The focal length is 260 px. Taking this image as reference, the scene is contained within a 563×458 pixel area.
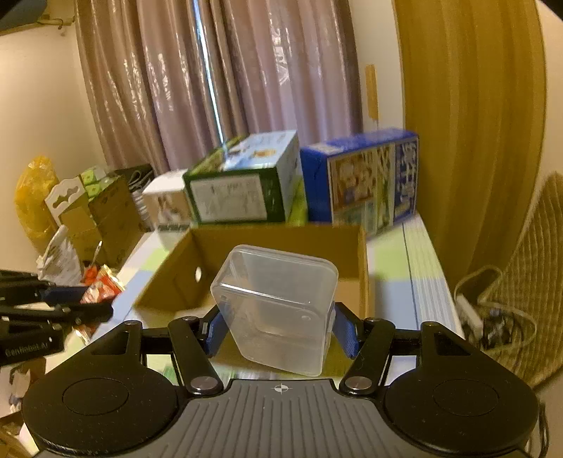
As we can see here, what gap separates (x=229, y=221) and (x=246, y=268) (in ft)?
1.46

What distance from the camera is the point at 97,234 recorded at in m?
1.07

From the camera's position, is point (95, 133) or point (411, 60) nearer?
point (411, 60)

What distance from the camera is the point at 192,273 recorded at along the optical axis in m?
0.51

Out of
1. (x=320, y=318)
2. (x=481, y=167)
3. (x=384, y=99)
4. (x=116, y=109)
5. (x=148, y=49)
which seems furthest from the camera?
(x=116, y=109)

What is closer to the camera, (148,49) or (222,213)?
(222,213)

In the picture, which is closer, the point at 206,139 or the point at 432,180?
the point at 432,180

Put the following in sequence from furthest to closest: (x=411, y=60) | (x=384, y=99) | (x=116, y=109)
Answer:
(x=116, y=109)
(x=384, y=99)
(x=411, y=60)

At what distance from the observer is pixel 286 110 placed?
1301 mm

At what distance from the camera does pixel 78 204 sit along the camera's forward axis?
1.05m

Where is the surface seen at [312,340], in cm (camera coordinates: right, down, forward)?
(1.4, 4.4, 11.2)

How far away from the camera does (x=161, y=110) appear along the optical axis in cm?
137.3

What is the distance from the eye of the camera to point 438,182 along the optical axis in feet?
2.04

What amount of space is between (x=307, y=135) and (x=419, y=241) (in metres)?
1.05

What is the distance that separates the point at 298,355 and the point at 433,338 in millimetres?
72

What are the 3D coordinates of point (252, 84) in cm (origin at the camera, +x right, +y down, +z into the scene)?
(-16.0, -87.1, 125.5)

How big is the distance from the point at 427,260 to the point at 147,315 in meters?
0.55

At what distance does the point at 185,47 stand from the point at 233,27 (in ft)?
1.00

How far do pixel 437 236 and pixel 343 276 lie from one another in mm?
435

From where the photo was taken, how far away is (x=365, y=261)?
0.35 m

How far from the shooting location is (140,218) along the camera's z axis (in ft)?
4.83

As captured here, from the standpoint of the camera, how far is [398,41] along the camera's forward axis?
1.440 feet

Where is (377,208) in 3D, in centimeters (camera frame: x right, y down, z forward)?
(21.5, -7.8, 56.1)
